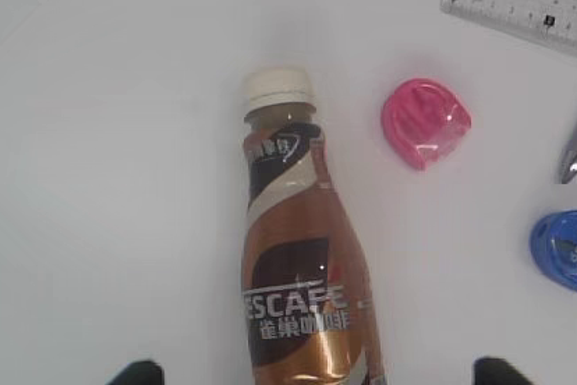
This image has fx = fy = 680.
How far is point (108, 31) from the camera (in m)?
0.33
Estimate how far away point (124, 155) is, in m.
0.33
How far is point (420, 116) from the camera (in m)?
0.33
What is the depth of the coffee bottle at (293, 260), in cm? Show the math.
Physical span ≈ 5.3 cm
Edges: (241, 268), (362, 251)
Span in pixels = sqrt((362 - 241)^2 + (268 - 251)^2) = 122 px
Distance = focal length * physical span / span in pixels = 680 * 5.3 / 122 = 29.5 cm
